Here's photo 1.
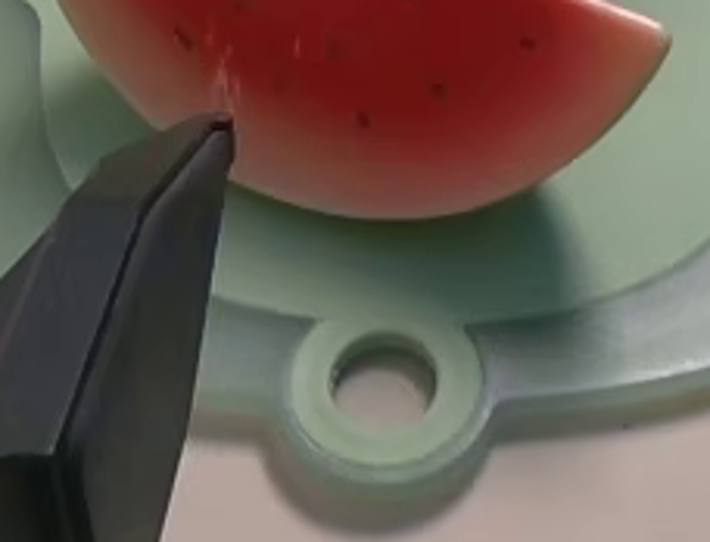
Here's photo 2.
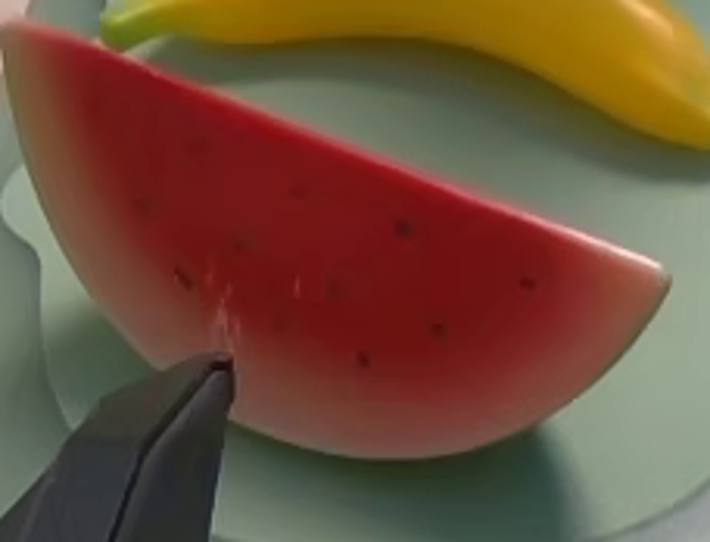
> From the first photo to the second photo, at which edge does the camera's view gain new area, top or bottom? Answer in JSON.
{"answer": "top"}
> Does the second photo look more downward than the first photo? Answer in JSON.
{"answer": "no"}
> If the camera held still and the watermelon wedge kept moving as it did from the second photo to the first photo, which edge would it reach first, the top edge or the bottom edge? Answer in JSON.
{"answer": "the top edge"}
